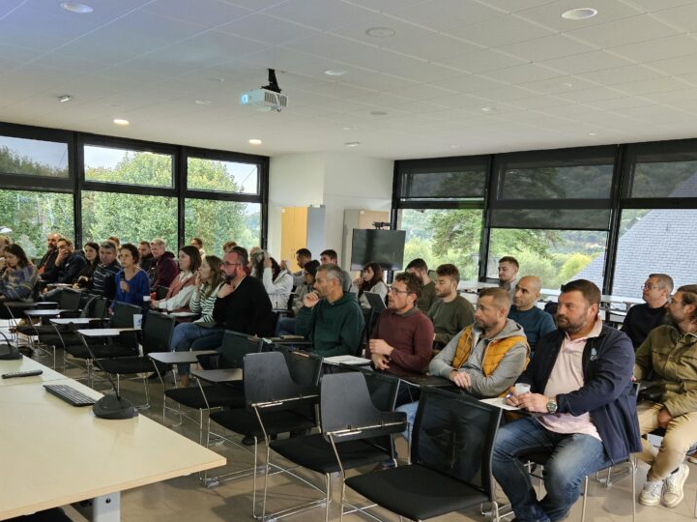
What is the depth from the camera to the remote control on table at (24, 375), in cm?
351.0
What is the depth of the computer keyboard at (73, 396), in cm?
305.4
